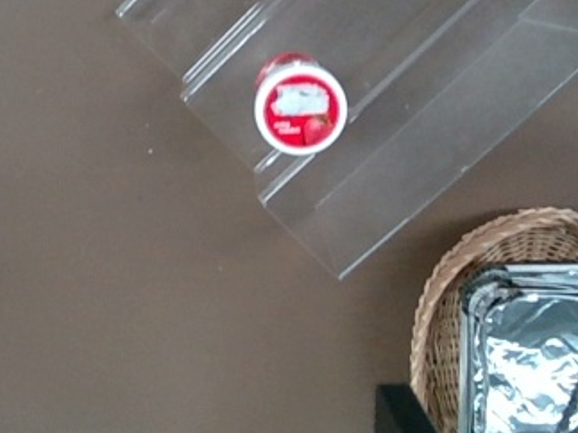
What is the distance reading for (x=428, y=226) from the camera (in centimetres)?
62.6

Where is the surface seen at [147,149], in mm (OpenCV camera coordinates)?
(-123, -58, 587)

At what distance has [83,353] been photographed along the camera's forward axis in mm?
649

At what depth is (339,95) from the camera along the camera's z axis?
0.406 meters

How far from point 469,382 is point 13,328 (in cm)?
40.8

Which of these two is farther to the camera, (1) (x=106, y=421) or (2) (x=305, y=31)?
(1) (x=106, y=421)

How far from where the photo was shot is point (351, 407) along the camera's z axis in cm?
68.3

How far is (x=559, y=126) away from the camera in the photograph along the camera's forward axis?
23.73 inches

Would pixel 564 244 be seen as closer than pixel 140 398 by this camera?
Yes

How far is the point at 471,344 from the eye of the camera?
0.582 meters

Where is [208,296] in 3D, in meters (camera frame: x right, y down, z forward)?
(-0.075, 0.072, 0.637)

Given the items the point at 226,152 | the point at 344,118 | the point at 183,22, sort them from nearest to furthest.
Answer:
the point at 344,118, the point at 183,22, the point at 226,152

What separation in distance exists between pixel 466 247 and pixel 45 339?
1.277 feet

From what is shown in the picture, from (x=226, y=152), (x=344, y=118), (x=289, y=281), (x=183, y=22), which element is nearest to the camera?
(x=344, y=118)

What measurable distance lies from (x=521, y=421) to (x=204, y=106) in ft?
1.254

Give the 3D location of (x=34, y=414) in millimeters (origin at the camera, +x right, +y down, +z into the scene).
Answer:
(-248, 193, 668)

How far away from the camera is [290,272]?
2.079 ft

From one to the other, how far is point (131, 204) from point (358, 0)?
26.1 centimetres

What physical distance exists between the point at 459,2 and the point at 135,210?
0.319m

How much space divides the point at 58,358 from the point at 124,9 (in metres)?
0.333

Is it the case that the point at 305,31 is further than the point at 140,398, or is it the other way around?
the point at 140,398

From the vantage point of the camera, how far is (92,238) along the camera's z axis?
2.006 feet

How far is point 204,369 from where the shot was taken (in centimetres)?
66.2
